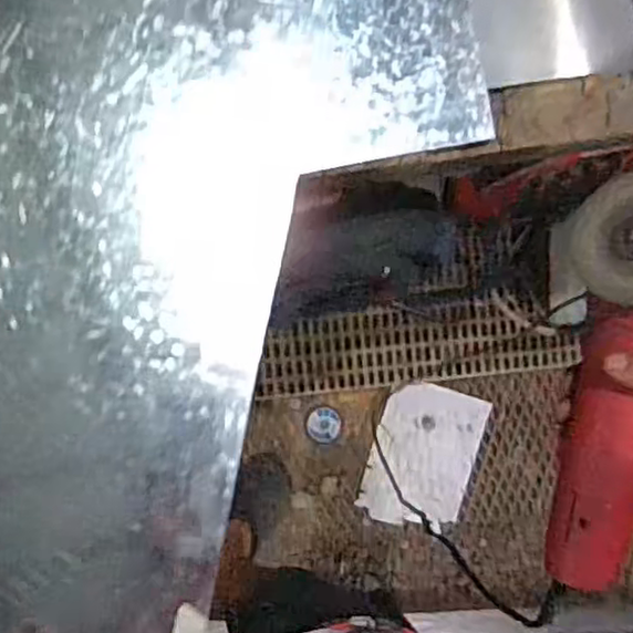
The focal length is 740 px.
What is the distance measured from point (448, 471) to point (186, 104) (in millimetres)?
1063

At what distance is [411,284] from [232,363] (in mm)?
901

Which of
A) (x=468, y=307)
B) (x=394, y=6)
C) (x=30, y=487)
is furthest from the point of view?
(x=468, y=307)

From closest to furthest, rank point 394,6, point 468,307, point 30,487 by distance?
point 30,487, point 394,6, point 468,307

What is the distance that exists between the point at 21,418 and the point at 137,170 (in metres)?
0.219

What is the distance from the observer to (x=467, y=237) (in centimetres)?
143.5

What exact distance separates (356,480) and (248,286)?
0.940 meters

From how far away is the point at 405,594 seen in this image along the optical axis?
1419 mm

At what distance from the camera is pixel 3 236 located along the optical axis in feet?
1.909

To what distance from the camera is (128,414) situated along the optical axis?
0.590 m

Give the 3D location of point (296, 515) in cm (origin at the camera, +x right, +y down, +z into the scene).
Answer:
(-4.1, 39.8, 145.8)

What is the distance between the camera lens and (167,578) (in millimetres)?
575

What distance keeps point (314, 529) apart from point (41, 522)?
0.940 metres

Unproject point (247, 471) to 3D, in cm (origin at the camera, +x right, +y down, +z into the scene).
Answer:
(-13.8, 31.1, 146.2)

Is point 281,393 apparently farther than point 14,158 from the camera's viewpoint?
Yes

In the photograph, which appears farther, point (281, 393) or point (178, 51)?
point (281, 393)

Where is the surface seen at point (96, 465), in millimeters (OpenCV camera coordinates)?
(-177, 120, 587)

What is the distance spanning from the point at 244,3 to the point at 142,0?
3.20 inches

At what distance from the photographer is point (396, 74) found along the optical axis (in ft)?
2.144

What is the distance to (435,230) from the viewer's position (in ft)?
4.713

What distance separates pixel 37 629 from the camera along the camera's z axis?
0.555 m

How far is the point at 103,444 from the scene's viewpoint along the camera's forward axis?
1.930ft
